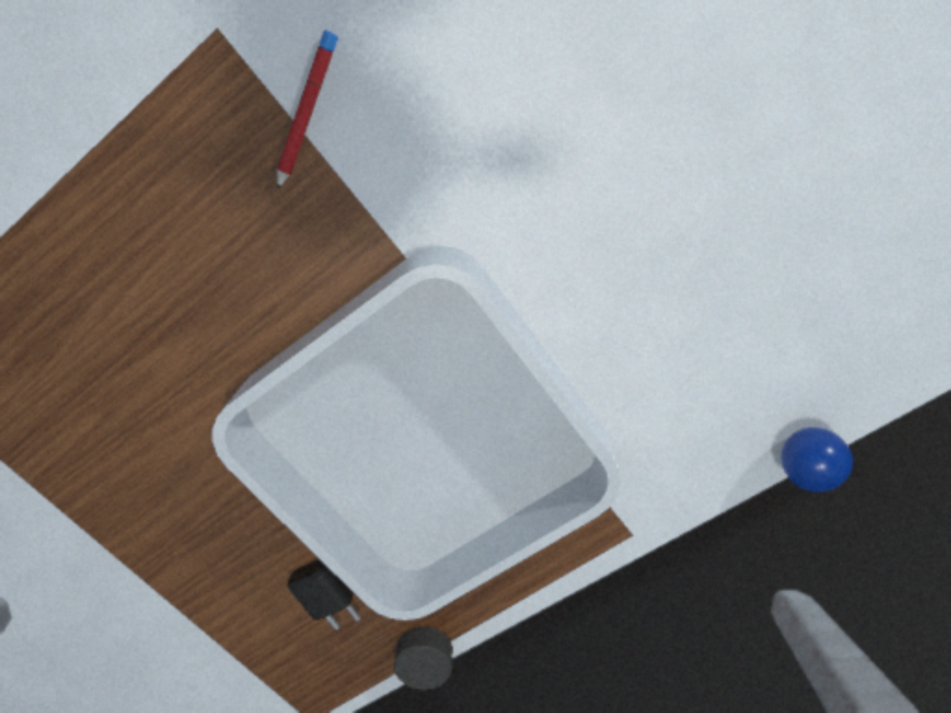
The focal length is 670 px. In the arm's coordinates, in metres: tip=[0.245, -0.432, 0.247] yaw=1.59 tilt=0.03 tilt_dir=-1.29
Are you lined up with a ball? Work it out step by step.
Ball: pixel (816, 459)
Where the gripper would land: (464, 197)
Gap right in the image ≈ 0.225 m
Gap up in the image ≈ -0.157 m
Image right, in the arm's axes = (cos(yaw), sin(yaw)) = (cos(1.59), sin(1.59)) = (-0.019, 1.000)
Image up, in the arm's axes = (-sin(yaw), cos(yaw)) = (-1.000, -0.019)
Move = gap right × image right + gap up × image up = 0.225 × (-0.019, 1.000) + (-0.157) × (-1.000, -0.019) = (0.153, 0.228) m
Target = tip + move = (0.245, -0.432) + (0.153, 0.228) = (0.398, -0.204) m
Length of the move = √(0.153² + 0.228²) = 0.275 m
Lined up (within 0.02 m)? 0.275 ≥ 0.02, so no
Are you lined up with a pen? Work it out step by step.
Pen: pixel (307, 104)
Where the gripper would land: (464, 197)
Gap right in the image ≈ -0.088 m
Gap up in the image ≈ 0.052 m
Image right, in the arm's axes = (cos(yaw), sin(yaw)) = (cos(1.59), sin(1.59)) = (-0.019, 1.000)
Image up, in the arm's axes = (-sin(yaw), cos(yaw)) = (-1.000, -0.019)
Move = gap right × image right + gap up × image up = -0.088 × (-0.019, 1.000) + 0.052 × (-1.000, -0.019) = (-0.050, -0.089) m
Target = tip + move = (0.245, -0.432) + (-0.050, -0.089) = (0.195, -0.521) m
Length of the move = √((-0.050)² + (-0.089)²) = 0.102 m
Lined up (within 0.02 m)? 0.102 ≥ 0.02, so no
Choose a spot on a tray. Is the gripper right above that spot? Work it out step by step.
Tray: pixel (420, 439)
Where the gripper would land: (464, 197)
Gap right in the image ≈ -0.030 m
Gap up in the image ≈ -0.165 m
Image right, in the arm's axes = (cos(yaw), sin(yaw)) = (cos(1.59), sin(1.59)) = (-0.019, 1.000)
Image up, in the arm's axes = (-sin(yaw), cos(yaw)) = (-1.000, -0.019)
Move = gap right × image right + gap up × image up = -0.030 × (-0.019, 1.000) + (-0.165) × (-1.000, -0.019) = (0.166, -0.027) m
Target = tip + move = (0.245, -0.432) + (0.166, -0.027) = (0.411, -0.459) m
Length of the move = √(0.166² + (-0.027)²) = 0.168 m
Lined up (within 0.02 m)? 0.168 ≥ 0.02, so no
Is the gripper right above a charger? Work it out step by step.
Charger: pixel (322, 591)
Where the gripper would land: (464, 197)
Gap right in the image ≈ -0.104 m
Gap up in the image ≈ -0.284 m
Image right, in the arm's axes = (cos(yaw), sin(yaw)) = (cos(1.59), sin(1.59)) = (-0.019, 1.000)
Image up, in the arm's axes = (-sin(yaw), cos(yaw)) = (-1.000, -0.019)
Move = gap right × image right + gap up × image up = -0.104 × (-0.019, 1.000) + (-0.284) × (-1.000, -0.019) = (0.286, -0.099) m
Target = tip + move = (0.245, -0.432) + (0.286, -0.099) = (0.531, -0.531) m
Length of the move = √(0.286² + (-0.099)²) = 0.303 m
Lined up (within 0.02 m)? 0.303 ≥ 0.02, so no
